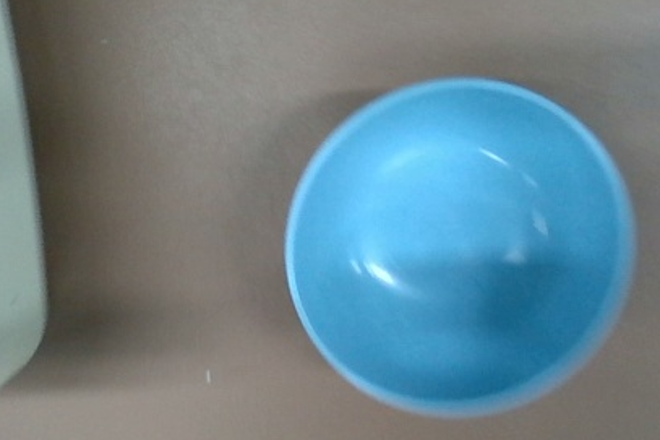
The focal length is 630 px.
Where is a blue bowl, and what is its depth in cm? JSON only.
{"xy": [459, 242], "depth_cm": 28.1}
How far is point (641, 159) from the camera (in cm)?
28.4
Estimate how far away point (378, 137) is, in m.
0.255
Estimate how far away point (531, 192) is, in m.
0.271
